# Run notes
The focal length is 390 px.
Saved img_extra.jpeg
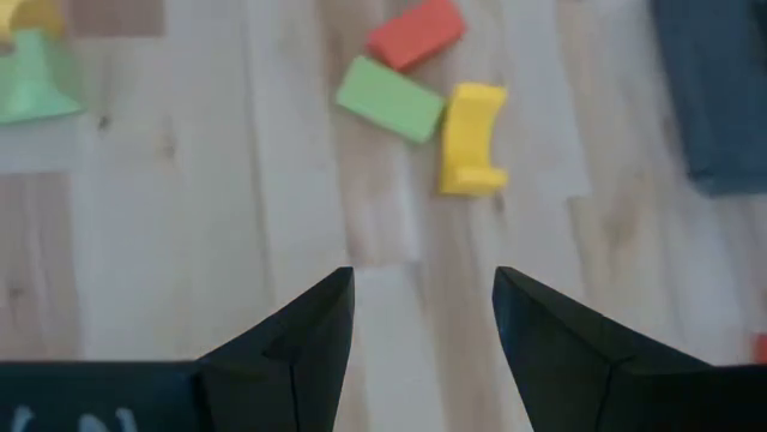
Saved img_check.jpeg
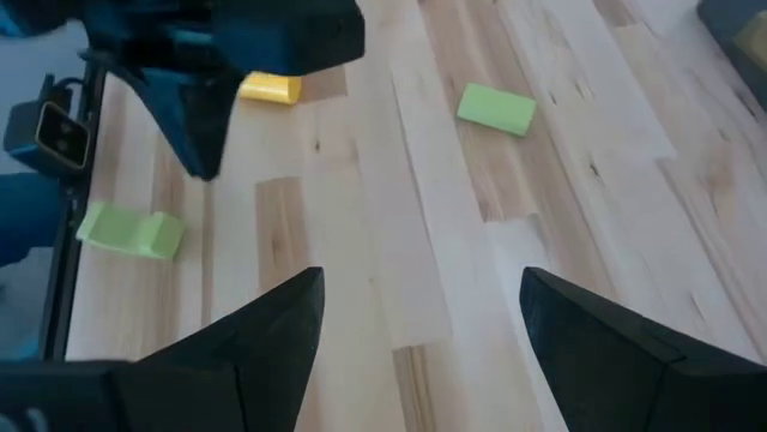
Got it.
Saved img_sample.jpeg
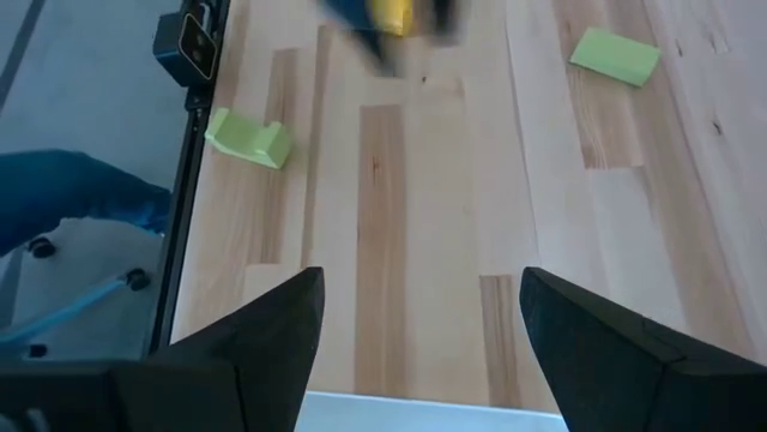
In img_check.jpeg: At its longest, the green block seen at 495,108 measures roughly 0.06 m.
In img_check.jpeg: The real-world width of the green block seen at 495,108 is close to 0.03 m.
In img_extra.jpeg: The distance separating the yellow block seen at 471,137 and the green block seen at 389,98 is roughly 0.05 m.
